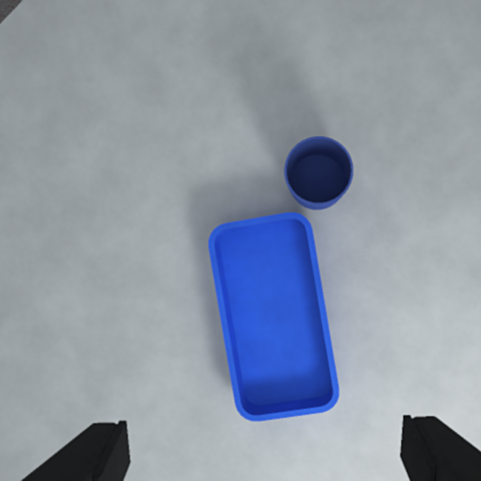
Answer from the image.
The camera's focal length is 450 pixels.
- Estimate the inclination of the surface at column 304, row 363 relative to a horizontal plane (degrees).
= 0
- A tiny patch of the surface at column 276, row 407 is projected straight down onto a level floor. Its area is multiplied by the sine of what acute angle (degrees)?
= 2
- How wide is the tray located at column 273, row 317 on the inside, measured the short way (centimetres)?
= 9.9
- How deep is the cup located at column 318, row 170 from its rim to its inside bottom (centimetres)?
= 8.5
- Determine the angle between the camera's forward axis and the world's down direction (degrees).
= 9
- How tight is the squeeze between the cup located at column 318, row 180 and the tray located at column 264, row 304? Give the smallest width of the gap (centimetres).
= 1.0
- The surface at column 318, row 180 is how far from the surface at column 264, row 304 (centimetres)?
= 15.1
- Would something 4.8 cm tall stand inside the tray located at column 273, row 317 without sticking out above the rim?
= No.
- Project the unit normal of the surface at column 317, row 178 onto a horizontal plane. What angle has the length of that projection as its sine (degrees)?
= 0
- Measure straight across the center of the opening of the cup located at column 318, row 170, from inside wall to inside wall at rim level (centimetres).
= 6.0
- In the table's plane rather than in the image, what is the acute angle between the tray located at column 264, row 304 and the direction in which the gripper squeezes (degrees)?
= 81
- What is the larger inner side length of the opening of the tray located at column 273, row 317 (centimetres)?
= 20.1
